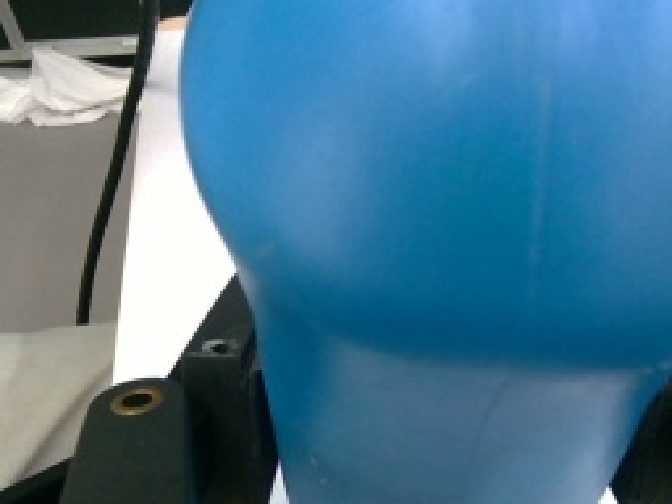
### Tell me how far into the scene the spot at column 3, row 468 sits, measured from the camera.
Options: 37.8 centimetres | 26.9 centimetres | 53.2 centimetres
37.8 centimetres

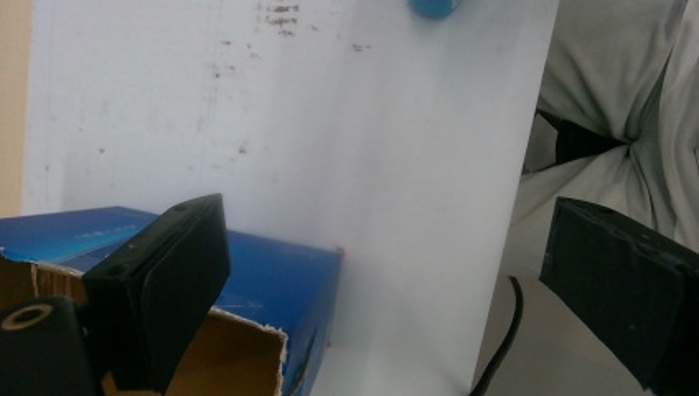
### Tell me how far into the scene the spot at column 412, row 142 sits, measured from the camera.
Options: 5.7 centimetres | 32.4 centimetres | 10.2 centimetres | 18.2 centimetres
32.4 centimetres

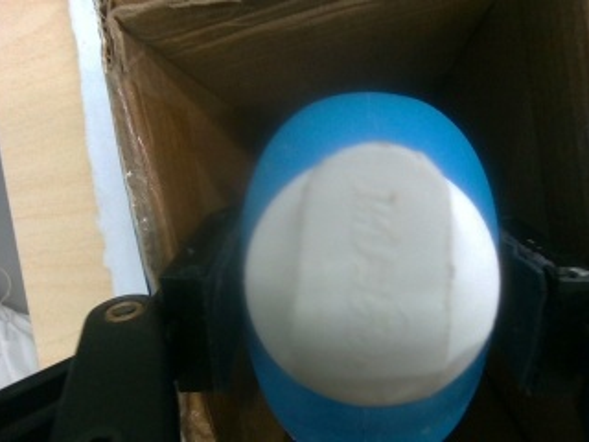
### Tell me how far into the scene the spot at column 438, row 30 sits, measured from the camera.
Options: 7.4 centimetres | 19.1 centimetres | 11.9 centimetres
11.9 centimetres

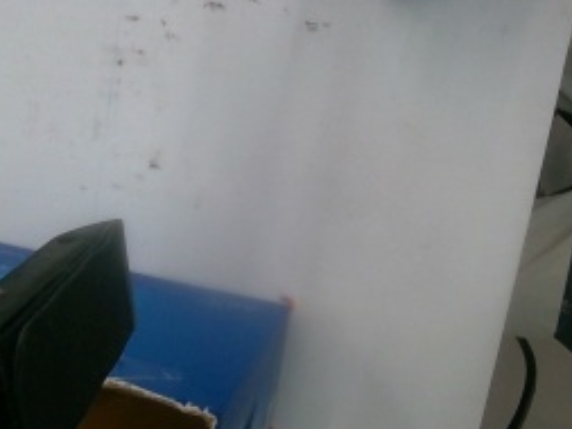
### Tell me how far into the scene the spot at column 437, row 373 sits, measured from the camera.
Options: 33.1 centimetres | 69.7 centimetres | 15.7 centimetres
33.1 centimetres

